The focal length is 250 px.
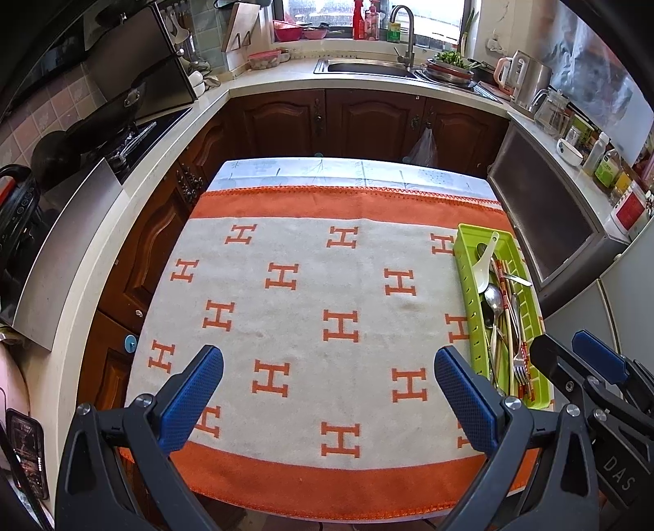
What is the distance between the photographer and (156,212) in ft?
1.493

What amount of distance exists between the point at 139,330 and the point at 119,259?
0.156 m

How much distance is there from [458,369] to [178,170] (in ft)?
2.205

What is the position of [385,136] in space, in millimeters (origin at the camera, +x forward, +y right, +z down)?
(845, 230, -546)

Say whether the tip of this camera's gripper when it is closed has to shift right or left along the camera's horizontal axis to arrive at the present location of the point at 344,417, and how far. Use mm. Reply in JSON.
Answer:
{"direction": "right", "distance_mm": 23}

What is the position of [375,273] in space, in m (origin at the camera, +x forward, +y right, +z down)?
(0.366, 0.074, -0.005)

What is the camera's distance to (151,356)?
29.7 centimetres

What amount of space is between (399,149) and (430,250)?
2.287 ft

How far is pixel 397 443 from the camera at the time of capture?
24.3cm

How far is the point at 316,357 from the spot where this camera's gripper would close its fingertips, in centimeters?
18.6

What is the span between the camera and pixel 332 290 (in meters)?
0.353

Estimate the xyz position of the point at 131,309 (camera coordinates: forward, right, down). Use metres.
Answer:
(0.386, -0.384, 0.063)

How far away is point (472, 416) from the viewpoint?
2.74 inches

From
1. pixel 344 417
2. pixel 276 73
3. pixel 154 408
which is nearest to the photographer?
pixel 154 408

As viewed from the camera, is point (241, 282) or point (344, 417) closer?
point (344, 417)

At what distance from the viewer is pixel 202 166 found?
0.639 metres

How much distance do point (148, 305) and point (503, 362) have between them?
66.4 centimetres

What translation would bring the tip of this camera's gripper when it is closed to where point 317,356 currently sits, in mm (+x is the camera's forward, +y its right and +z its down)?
(175, -10, 64)

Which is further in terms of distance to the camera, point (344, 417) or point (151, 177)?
point (151, 177)

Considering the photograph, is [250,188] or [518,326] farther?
[250,188]

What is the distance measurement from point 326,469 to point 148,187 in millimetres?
564

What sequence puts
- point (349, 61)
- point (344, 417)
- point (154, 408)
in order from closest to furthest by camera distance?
point (154, 408) → point (344, 417) → point (349, 61)

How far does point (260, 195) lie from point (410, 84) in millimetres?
678

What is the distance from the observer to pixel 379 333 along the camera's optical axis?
319mm

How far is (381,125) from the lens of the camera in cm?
80.6

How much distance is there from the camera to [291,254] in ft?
1.269

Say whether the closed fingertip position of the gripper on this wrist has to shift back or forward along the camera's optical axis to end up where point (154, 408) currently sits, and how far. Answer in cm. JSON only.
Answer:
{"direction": "back", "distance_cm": 6.9}
